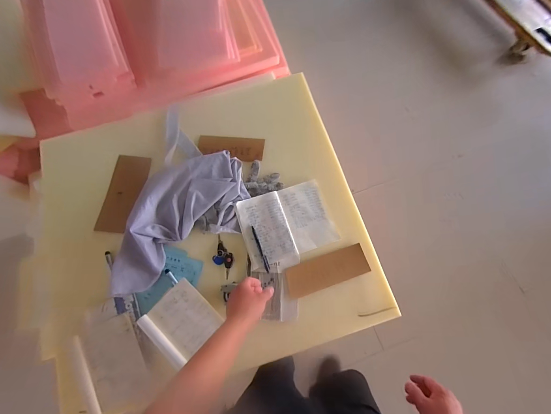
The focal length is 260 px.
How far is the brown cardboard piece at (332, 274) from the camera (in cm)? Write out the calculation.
Opposite edges: (285, 284), (364, 255)
Physical size ≈ 23.7 cm
Size in pixels = √((364 - 285)² + (284 - 255)²) = 84 px
Distance = focal length · physical size / size in pixels = 260 · 23.7 / 84 = 73.4 cm
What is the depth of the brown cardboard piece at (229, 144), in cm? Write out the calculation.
Opposite edges: (197, 146), (263, 151)
Physical size ≈ 20.8 cm
Size in pixels = √((263 - 197)² + (151 - 146)²) = 66 px
Distance = focal length · physical size / size in pixels = 260 · 20.8 / 66 = 81.9 cm
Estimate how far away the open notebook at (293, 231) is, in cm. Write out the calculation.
Opposite edges: (244, 241), (328, 216)
Physical size ≈ 25.2 cm
Size in pixels = √((328 - 244)² + (241 - 216)²) = 88 px
Distance = focal length · physical size / size in pixels = 260 · 25.2 / 88 = 74.5 cm
